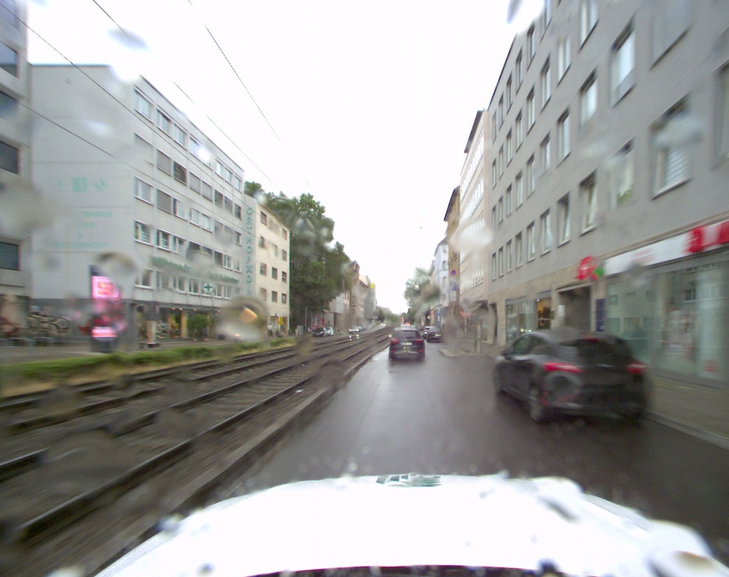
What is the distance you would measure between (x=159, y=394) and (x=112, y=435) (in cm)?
380

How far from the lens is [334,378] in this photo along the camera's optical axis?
1121 cm

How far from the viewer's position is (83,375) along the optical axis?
37.0 ft

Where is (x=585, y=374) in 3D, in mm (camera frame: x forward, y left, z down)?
(5357, -3252, 1239)

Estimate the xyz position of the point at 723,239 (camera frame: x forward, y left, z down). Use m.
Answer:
(6.90, -6.82, -0.93)

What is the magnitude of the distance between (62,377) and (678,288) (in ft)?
52.9

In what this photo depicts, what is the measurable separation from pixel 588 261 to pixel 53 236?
115ft

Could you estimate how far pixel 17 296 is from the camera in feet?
98.1

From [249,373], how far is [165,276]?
25.3 metres

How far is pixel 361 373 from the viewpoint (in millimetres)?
12955

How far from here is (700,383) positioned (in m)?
7.47

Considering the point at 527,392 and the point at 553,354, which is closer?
the point at 553,354

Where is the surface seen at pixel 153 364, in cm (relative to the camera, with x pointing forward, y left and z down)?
(1380, 698, 256)

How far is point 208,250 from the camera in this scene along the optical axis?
42003 mm

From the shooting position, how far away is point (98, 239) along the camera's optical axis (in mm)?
30686

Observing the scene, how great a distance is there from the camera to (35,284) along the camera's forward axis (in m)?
30.9

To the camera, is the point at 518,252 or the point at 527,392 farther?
the point at 518,252

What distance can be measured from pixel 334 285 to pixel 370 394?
184 ft

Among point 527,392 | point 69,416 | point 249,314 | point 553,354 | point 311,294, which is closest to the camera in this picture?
point 553,354

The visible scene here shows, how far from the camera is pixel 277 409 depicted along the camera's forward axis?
24.6 feet

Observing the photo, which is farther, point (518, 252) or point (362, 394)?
point (518, 252)

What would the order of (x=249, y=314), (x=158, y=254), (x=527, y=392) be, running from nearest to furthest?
(x=527, y=392), (x=158, y=254), (x=249, y=314)

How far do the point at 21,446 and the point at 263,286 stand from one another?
46.7m
